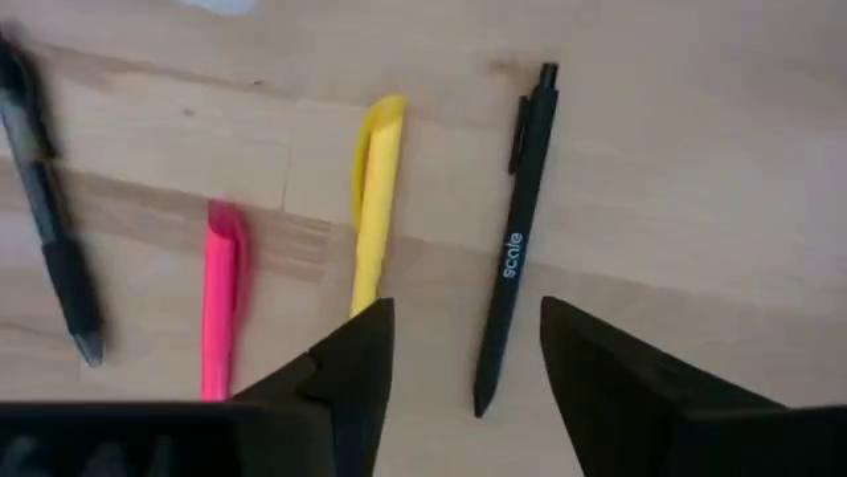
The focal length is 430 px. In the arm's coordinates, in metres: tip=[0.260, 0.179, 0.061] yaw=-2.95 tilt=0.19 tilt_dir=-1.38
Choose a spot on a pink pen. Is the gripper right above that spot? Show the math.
Pink pen: pixel (222, 292)
Spot straight below the gripper: (452, 259)
Error right in the picture ≈ -0.090 m
Error up in the picture ≈ -0.012 m
Picture right, in the arm's axes = (cos(yaw), sin(yaw)) = (cos(-2.95), sin(-2.95)) = (-0.982, -0.190)
Picture up, in the arm's axes = (-sin(yaw), cos(yaw)) = (0.190, -0.982)
Move = error right × picture right + error up × picture up = -0.090 × (-0.982, -0.190) + (-0.012) × (0.190, -0.982) = (0.086, 0.029) m
Goal = tip + move = (0.260, 0.179) + (0.086, 0.029) = (0.346, 0.208) m
Length of the move = √(0.086² + 0.029²) = 0.091 m
Lined up (within 0.02 m)? 0.091 ≥ 0.02, so no
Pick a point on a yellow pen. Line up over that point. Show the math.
Yellow pen: pixel (373, 199)
Spot straight below the gripper: (452, 259)
Error right in the picture ≈ -0.030 m
Error up in the picture ≈ 0.024 m
Picture right, in the arm's axes = (cos(yaw), sin(yaw)) = (cos(-2.95), sin(-2.95)) = (-0.982, -0.190)
Picture up, in the arm's axes = (-sin(yaw), cos(yaw)) = (0.190, -0.982)
Move = error right × picture right + error up × picture up = -0.030 × (-0.982, -0.190) + 0.024 × (0.190, -0.982) = (0.034, -0.018) m
Goal = tip + move = (0.260, 0.179) + (0.034, -0.018) = (0.294, 0.161) m
Length of the move = √(0.034² + (-0.018)²) = 0.038 m
Lined up to begin with (within 0.02 m)? 0.038 ≥ 0.02, so no
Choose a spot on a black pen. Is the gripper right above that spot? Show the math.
Black pen: pixel (510, 252)
Spot straight below the gripper: (452, 259)
Error right in the picture ≈ 0.022 m
Error up in the picture ≈ 0.004 m
Picture right, in the arm's axes = (cos(yaw), sin(yaw)) = (cos(-2.95), sin(-2.95)) = (-0.982, -0.190)
Picture up, in the arm's axes = (-sin(yaw), cos(yaw)) = (0.190, -0.982)
Move = error right × picture right + error up × picture up = 0.022 × (-0.982, -0.190) + 0.004 × (0.190, -0.982) = (-0.021, -0.008) m
Goal = tip + move = (0.260, 0.179) + (-0.021, -0.008) = (0.239, 0.171) m
Length of the move = √((-0.021)² + (-0.008)²) = 0.022 m
Lined up (within 0.02 m)? 0.022 ≥ 0.02, so no
